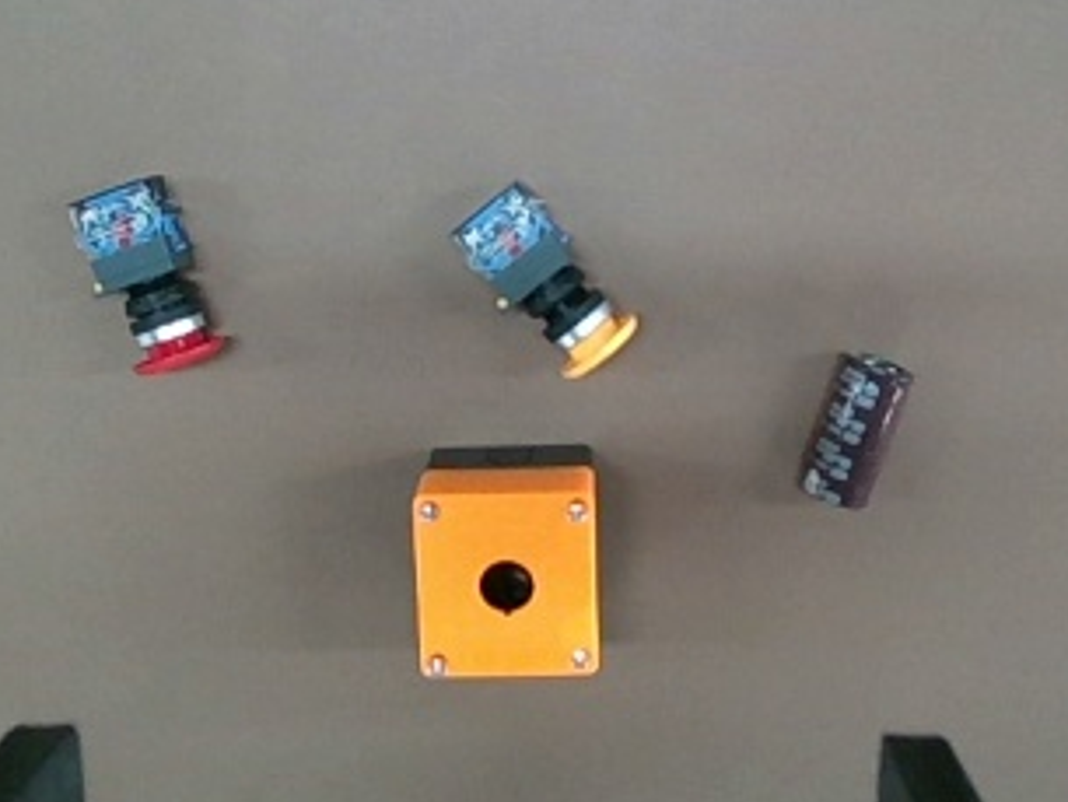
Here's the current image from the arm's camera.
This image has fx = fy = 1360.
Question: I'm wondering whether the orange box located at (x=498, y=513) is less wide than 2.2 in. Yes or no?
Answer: no

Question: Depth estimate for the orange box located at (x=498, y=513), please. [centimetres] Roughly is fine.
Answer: The orange box located at (x=498, y=513) sits about 54 cm away.

